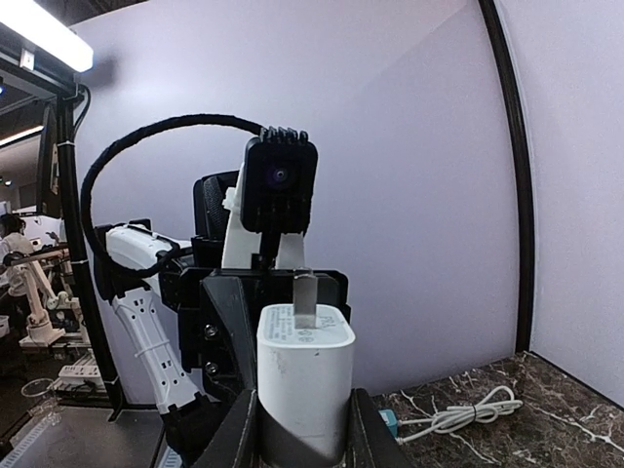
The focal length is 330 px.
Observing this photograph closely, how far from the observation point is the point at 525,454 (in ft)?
1.203

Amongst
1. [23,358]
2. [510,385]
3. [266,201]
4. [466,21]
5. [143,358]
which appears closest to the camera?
[266,201]

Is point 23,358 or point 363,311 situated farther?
point 23,358

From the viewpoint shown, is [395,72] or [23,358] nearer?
[395,72]

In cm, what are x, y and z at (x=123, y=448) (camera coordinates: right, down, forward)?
(-35.0, 41.8, 49.5)

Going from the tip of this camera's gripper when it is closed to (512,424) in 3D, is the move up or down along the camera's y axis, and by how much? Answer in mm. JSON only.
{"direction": "down", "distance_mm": 283}

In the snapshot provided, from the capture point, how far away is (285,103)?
621 millimetres

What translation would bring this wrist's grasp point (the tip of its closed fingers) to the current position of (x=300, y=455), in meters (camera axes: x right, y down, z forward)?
(-0.001, 0.008, -0.017)

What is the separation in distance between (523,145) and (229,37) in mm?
701

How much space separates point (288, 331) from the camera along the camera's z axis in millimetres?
88

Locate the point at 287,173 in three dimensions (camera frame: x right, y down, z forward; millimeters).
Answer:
(-8, -31, 166)

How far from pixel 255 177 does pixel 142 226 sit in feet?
1.133

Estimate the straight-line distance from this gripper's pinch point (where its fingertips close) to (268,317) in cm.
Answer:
3.0

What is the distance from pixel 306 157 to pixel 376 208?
0.515 metres

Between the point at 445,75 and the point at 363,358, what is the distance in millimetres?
653

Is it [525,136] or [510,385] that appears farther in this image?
[525,136]

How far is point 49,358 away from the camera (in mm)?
934

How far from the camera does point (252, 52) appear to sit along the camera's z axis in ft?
1.976

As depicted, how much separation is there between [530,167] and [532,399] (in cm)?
51.8

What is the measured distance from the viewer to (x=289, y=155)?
0.162m

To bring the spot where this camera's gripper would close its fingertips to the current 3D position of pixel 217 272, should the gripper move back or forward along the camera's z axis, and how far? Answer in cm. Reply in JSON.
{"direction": "forward", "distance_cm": 8.1}

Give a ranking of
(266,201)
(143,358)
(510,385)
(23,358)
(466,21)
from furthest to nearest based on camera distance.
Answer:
(23,358), (466,21), (510,385), (143,358), (266,201)

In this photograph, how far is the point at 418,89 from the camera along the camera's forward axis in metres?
0.643

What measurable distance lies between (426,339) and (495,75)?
0.654m

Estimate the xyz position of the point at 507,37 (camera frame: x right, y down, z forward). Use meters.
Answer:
(0.505, -0.486, 0.616)

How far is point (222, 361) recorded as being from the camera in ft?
0.526

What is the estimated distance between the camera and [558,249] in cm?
59.4
